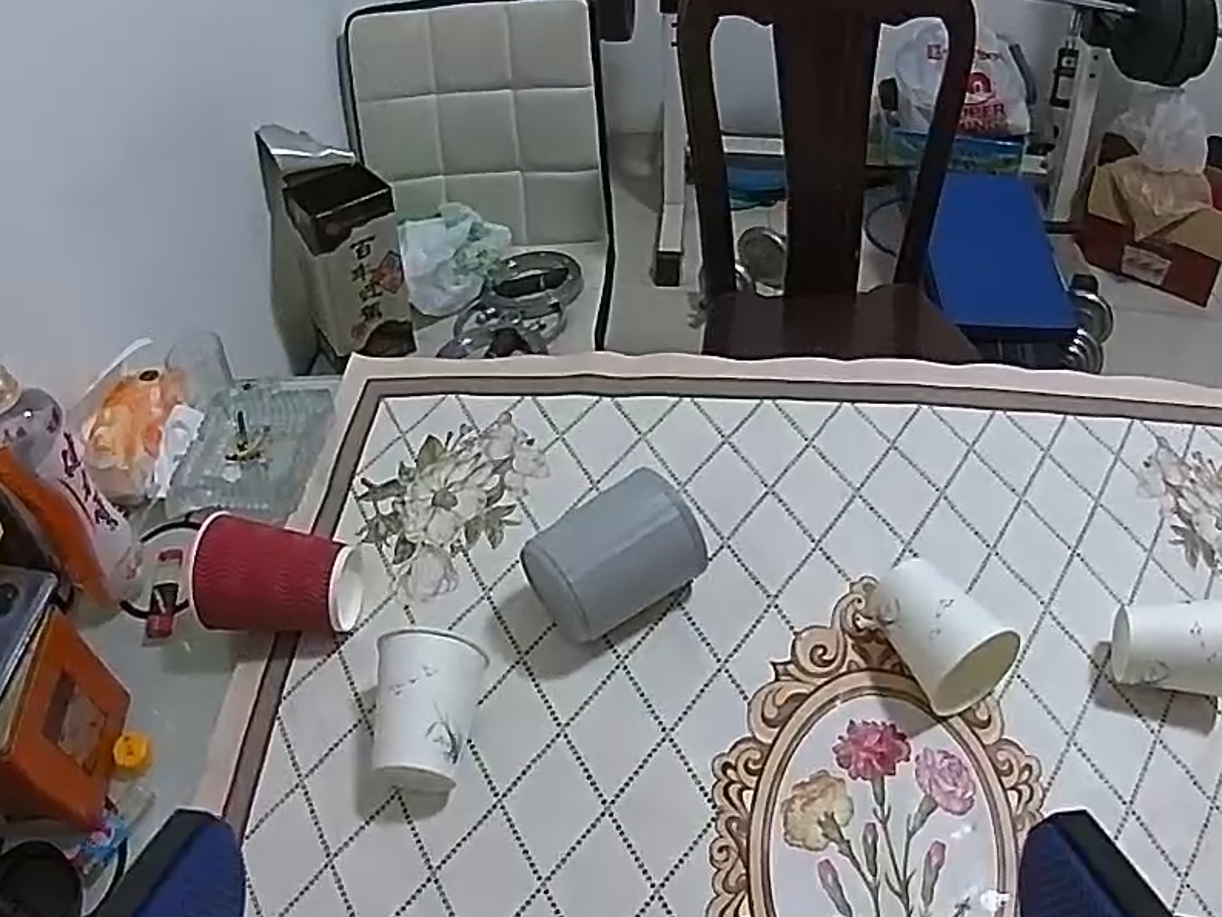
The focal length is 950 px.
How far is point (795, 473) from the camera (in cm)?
73.9
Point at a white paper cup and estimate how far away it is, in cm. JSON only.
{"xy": [1178, 646], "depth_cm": 55.5}
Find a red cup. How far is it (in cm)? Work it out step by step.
Position in the image: (253, 575)
Endpoints: (278, 631), (285, 530)
Apparent size = √((285 - 278)² + (631 - 530)²) = 101 px
Actual size ≈ 7.1 cm
Depth = focal length × actual size / apparent size = 950 × 7.1 / 101 = 66.8 cm
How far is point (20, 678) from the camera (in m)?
0.510
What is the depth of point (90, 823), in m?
0.560
